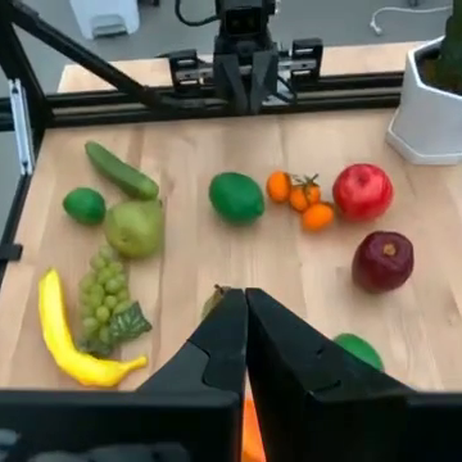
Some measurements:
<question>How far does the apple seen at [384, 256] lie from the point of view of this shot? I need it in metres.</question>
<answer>Close to 0.478 m.</answer>
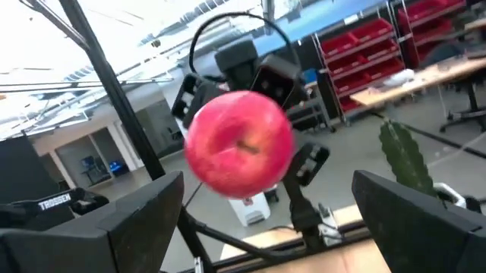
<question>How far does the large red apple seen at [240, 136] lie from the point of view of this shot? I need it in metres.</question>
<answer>Close to 0.160 m.</answer>
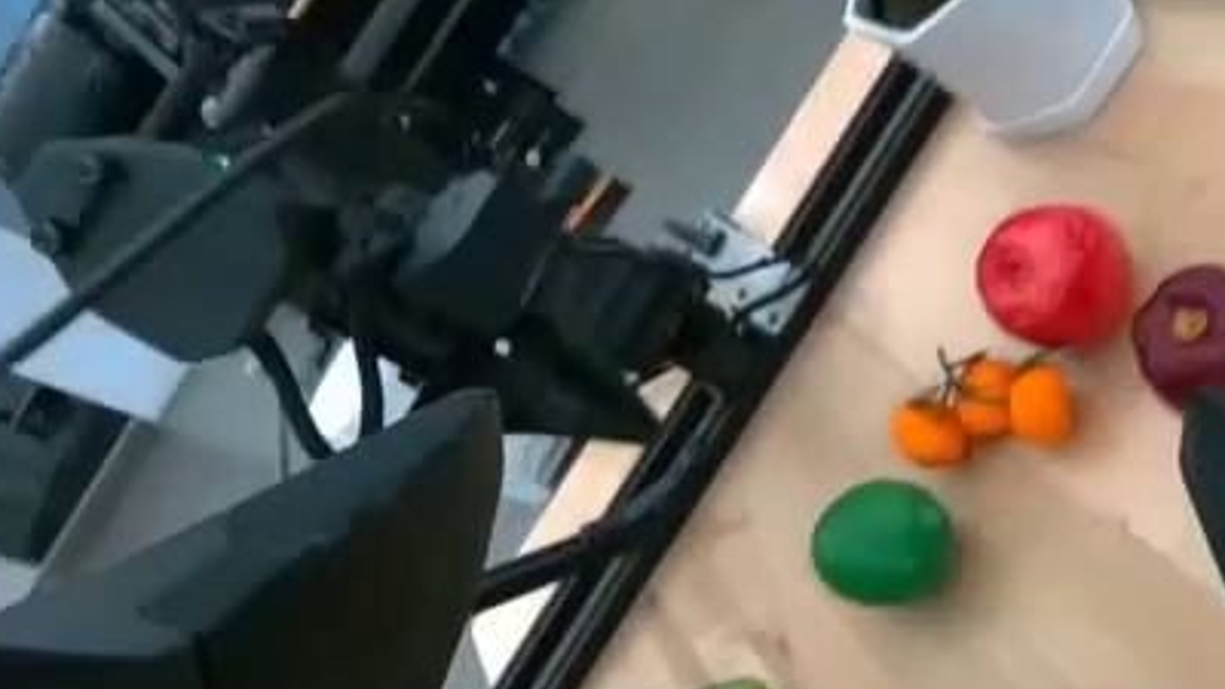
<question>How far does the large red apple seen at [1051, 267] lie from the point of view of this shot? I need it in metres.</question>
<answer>Close to 0.502 m.</answer>
